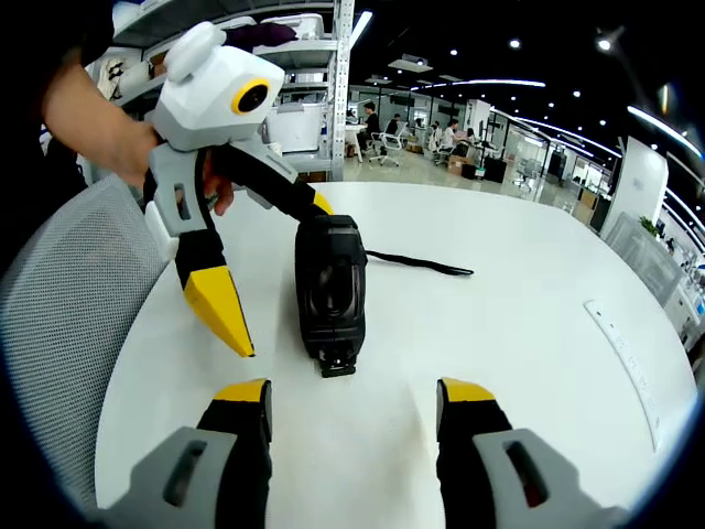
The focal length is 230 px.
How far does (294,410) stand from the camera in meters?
0.13

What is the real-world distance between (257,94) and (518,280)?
0.33 meters

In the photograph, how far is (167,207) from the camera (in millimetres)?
85

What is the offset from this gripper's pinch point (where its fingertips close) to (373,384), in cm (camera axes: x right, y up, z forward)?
(0.8, -1.6, 2.4)

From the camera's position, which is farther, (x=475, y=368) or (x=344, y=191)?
(x=344, y=191)

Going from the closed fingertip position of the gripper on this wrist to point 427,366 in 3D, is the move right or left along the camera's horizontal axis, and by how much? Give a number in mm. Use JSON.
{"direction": "right", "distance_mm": 50}

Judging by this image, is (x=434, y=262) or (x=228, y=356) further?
(x=434, y=262)

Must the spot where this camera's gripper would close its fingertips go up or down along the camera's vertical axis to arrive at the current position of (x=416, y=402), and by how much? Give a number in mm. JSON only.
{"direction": "down", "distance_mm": 27}

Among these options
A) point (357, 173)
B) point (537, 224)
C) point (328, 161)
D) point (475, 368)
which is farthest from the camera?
point (357, 173)

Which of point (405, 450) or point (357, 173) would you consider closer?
point (405, 450)

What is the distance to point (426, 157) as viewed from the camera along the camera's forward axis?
15.706ft

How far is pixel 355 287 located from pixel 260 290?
0.403 feet

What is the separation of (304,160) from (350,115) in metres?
4.46

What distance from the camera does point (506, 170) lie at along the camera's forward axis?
4.24 metres

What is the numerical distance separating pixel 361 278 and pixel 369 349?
6.5 centimetres

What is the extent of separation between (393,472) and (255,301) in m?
0.18

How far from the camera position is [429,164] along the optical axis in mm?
4399

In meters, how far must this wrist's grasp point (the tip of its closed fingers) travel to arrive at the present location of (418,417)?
0.05

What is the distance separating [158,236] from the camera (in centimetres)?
8.0

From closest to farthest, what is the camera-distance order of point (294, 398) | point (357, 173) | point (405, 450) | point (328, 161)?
point (405, 450) < point (294, 398) < point (328, 161) < point (357, 173)

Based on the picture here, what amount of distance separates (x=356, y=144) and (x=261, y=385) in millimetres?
4393

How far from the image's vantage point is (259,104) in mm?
111

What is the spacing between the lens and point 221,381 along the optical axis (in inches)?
5.40

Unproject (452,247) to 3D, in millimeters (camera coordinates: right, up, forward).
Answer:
(131, 35, 302)

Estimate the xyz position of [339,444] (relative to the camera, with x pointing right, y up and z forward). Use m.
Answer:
(-0.010, -0.105, 0.114)

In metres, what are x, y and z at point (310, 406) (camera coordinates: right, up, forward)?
(-0.031, -0.088, 0.134)

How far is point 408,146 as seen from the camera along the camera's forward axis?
5098 millimetres
